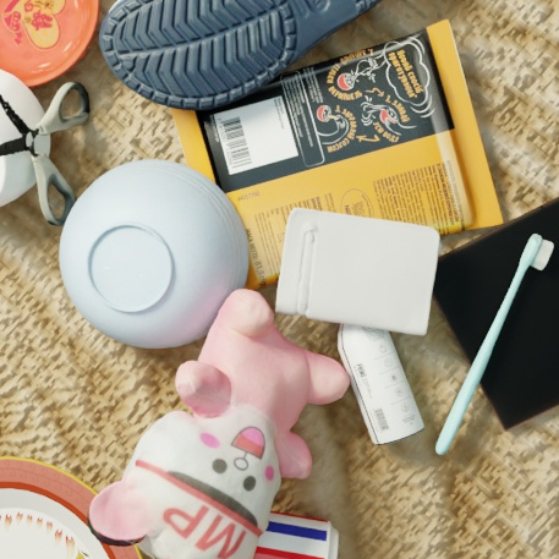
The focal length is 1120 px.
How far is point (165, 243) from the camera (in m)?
0.812
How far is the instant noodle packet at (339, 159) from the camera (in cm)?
86.6
